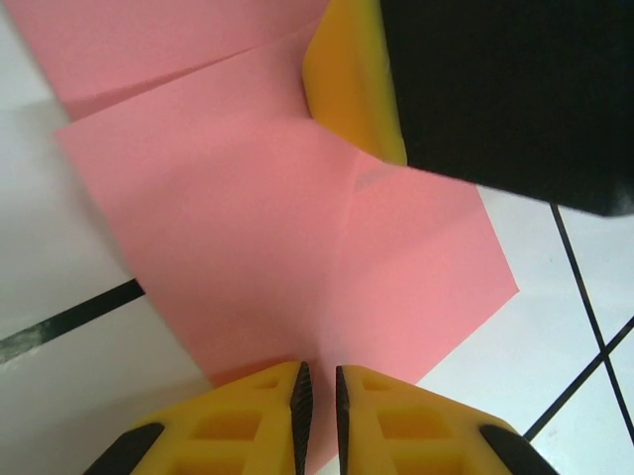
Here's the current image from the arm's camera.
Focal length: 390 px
Input: What's the depth to pixel column 445, row 413?
Output: 6.7 centimeters
Input: How far from the camera would you say pixel column 220, row 166 is?
Output: 8.9 centimeters
Input: How far is pixel column 283, row 257 from pixel column 220, row 166?
Output: 2.6 centimeters
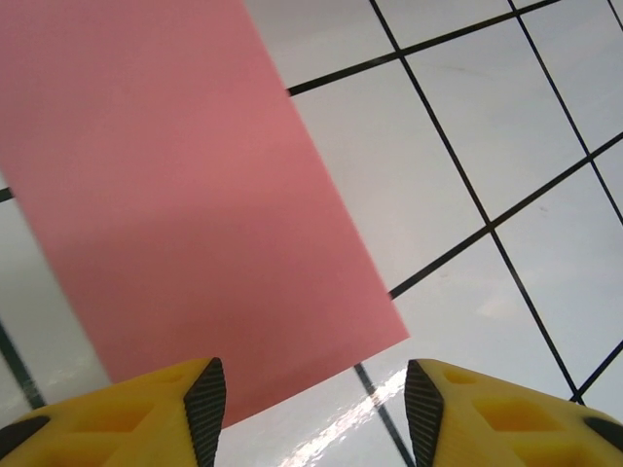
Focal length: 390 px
Input: What's the depth to pixel column 139, row 346?
Output: 13.1 centimeters
Input: How far from the camera would you say pixel column 18, row 17 is?
Output: 13.5 centimeters
Input: How far is pixel column 105, row 350 from pixel column 143, row 426?
Output: 7.9 centimeters
